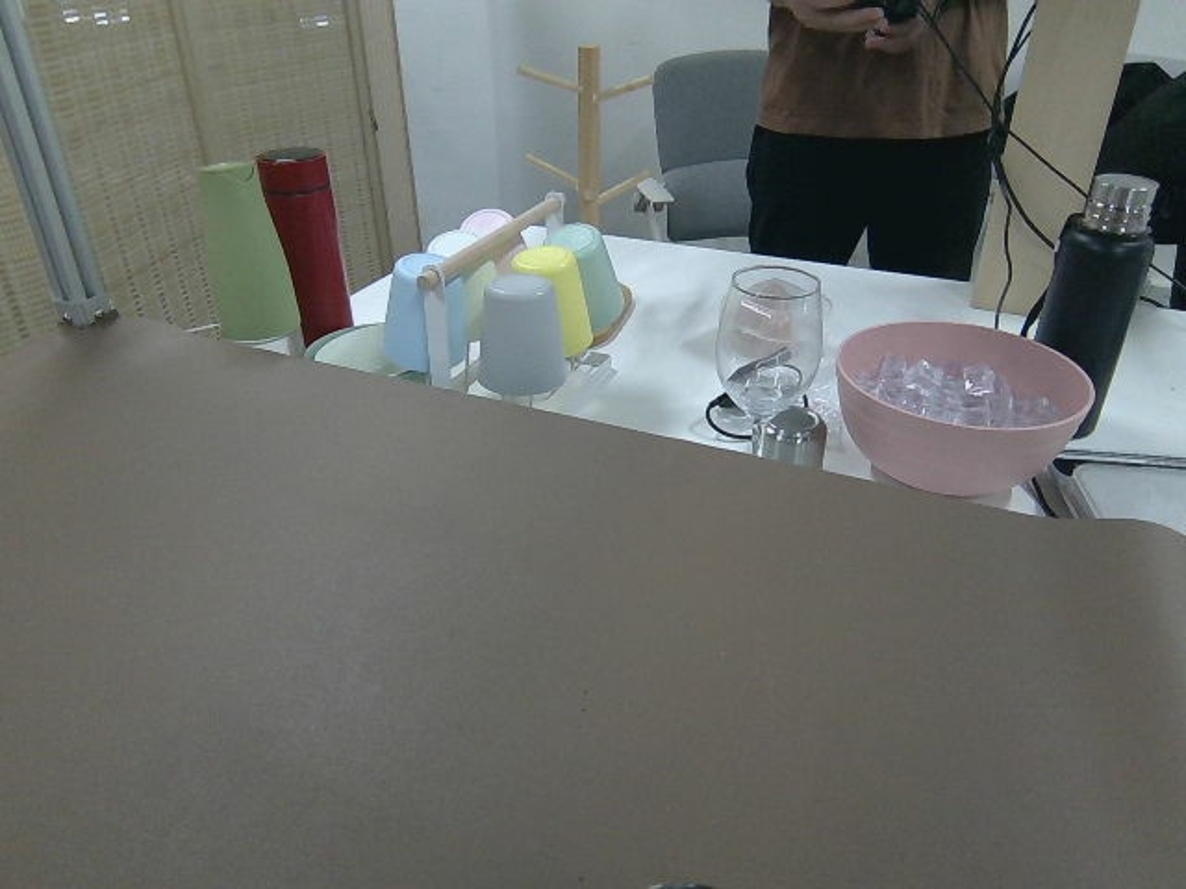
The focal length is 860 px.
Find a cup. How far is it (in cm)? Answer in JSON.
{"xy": [553, 263], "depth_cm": 74.1}
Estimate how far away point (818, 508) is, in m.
0.529
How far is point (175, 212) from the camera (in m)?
1.471
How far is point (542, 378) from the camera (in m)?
0.706
